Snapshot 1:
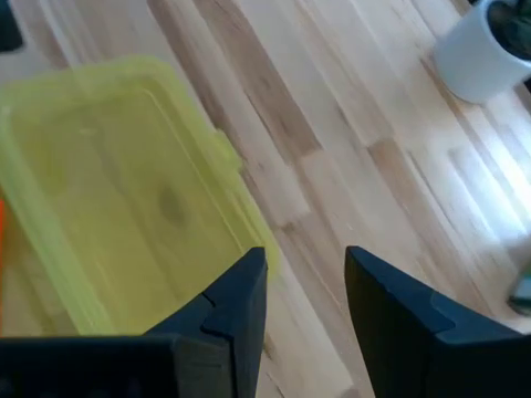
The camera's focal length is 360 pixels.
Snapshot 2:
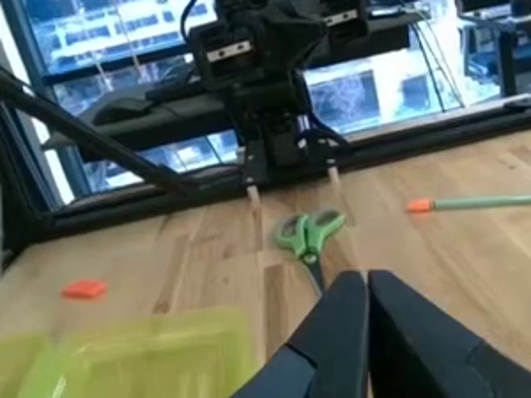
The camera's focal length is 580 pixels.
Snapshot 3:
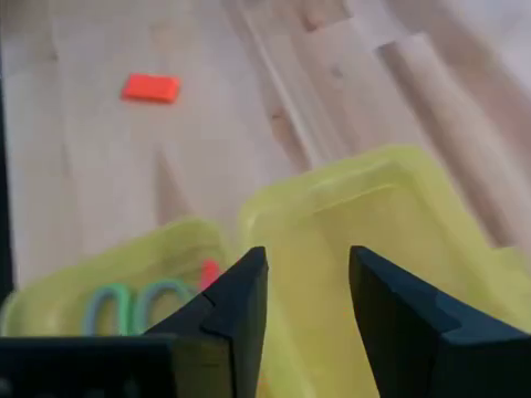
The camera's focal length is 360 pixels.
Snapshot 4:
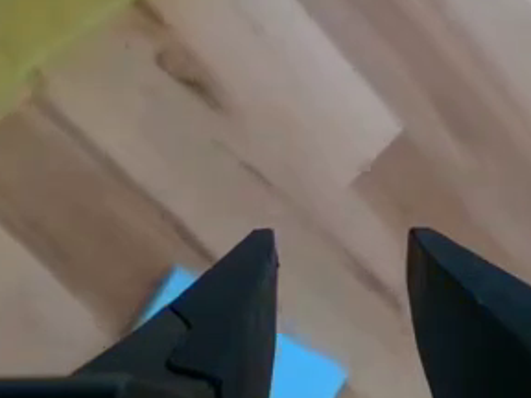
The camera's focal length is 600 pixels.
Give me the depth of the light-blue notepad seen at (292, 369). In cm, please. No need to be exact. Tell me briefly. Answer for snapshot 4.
The light-blue notepad seen at (292, 369) sits 23 cm from the camera.
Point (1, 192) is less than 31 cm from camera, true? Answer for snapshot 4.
Yes.
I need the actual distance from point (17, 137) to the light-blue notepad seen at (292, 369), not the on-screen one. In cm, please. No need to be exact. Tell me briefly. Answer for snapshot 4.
The straight-line distance between point (17, 137) and the light-blue notepad seen at (292, 369) is 13 cm.
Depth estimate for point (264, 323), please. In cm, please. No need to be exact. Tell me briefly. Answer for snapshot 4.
The camera sees point (264, 323) at a depth of 9 cm.
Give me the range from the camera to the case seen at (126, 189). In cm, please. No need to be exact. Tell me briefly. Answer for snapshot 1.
The case seen at (126, 189) sits 29 cm from the camera.
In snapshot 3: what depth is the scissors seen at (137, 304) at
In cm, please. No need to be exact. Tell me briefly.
The scissors seen at (137, 304) sits 24 cm from the camera.
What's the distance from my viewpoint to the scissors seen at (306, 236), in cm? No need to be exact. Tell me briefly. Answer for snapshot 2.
From where the picture was taken, the scissors seen at (306, 236) is about 60 cm away.
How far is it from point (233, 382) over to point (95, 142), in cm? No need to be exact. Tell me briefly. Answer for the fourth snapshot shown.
The distance from point (233, 382) to point (95, 142) is 16 cm.
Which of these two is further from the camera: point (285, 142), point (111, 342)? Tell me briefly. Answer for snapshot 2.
Between point (285, 142) and point (111, 342), the object deeper in the scene is point (285, 142).
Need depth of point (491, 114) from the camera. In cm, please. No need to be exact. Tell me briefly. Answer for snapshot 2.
Point (491, 114) sits 82 cm from the camera.
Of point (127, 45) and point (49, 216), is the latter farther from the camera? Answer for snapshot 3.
No.
